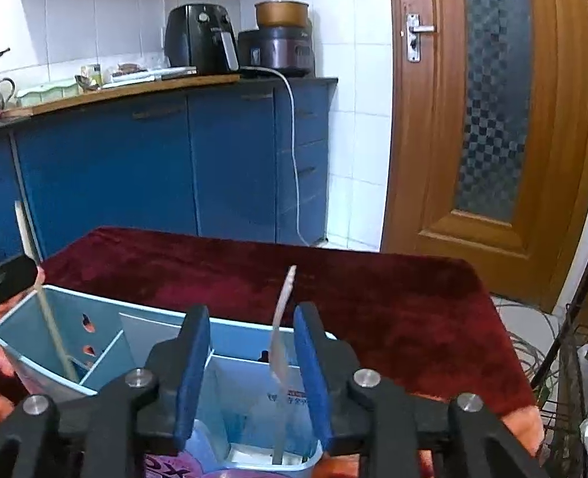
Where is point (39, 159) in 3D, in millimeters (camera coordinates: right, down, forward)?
(-512, -161, 560)

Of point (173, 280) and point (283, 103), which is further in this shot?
point (283, 103)

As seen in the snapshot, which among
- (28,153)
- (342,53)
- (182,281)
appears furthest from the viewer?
(342,53)

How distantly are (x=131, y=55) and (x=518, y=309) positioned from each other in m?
1.839

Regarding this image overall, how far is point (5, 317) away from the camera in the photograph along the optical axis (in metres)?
0.155

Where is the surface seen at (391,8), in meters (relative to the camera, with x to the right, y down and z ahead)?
(0.399, -0.853, 1.077)

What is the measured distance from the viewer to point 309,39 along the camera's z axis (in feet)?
4.165

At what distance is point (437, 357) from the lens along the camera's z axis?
28.1 centimetres

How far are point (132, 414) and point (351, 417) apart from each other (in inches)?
1.85

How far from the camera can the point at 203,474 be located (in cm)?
14.4

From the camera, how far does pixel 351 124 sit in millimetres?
1435

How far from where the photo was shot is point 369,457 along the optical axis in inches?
2.28

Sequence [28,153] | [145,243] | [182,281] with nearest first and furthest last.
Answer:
1. [182,281]
2. [145,243]
3. [28,153]

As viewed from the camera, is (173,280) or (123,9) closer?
(173,280)

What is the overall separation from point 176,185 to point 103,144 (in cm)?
25.1

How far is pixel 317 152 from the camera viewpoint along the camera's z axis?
4.760ft

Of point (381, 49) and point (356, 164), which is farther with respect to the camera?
point (356, 164)

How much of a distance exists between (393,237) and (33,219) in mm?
1284

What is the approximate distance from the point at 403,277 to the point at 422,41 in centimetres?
103.9

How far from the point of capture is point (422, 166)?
1.255 m

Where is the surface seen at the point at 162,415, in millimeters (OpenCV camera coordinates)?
(-27, 38, 64)

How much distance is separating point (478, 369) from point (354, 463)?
137 millimetres

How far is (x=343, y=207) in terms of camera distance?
5.321 feet
